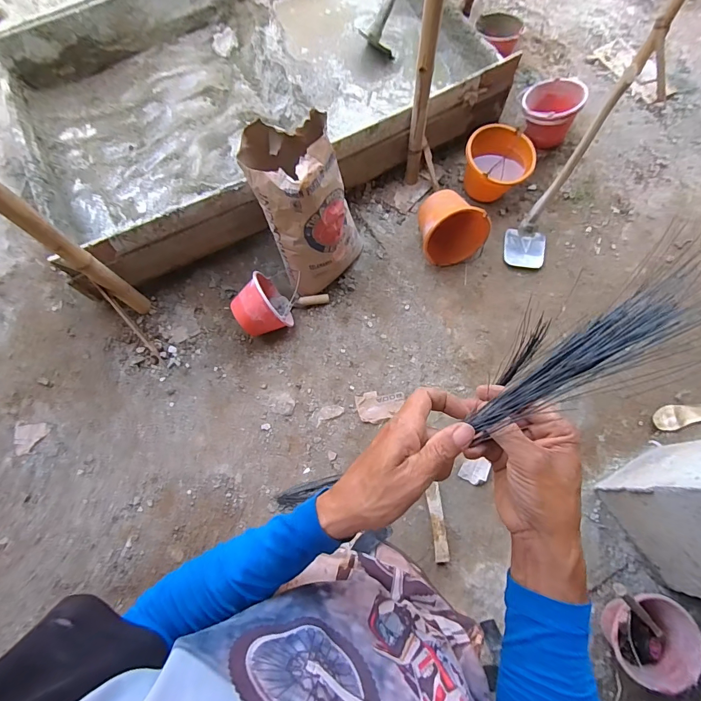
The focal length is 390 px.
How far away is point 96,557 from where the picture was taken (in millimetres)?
1341

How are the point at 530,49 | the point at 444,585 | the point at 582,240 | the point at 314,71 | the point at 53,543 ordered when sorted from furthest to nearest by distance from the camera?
the point at 530,49
the point at 314,71
the point at 582,240
the point at 53,543
the point at 444,585

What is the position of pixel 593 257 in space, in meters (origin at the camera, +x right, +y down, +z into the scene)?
(1.025, -0.388, 1.659)

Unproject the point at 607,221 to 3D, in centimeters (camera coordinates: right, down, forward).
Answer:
(111.7, -55.8, 172.1)

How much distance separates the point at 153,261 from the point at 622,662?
205.7 centimetres

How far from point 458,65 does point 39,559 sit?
273.7 cm

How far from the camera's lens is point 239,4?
2.038m

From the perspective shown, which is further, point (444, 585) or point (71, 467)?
point (71, 467)

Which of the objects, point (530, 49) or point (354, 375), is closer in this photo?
point (354, 375)

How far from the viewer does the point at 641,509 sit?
112.9 centimetres

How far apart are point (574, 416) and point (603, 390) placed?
0.527 ft

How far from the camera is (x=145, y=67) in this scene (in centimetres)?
199.4

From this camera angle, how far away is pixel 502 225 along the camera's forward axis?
1.740 metres

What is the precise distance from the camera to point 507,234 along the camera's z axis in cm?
171.2

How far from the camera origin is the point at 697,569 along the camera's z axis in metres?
1.023

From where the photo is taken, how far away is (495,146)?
1.590 m

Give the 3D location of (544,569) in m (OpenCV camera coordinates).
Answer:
(0.161, 0.183, 0.314)

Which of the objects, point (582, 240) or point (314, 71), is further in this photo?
point (314, 71)

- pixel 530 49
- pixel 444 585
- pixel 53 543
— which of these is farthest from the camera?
pixel 530 49

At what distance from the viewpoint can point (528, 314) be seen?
1561 mm

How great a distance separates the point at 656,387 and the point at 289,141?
157.6cm

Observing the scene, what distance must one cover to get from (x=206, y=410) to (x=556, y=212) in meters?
1.691

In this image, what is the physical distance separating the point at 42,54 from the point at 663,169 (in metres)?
2.888
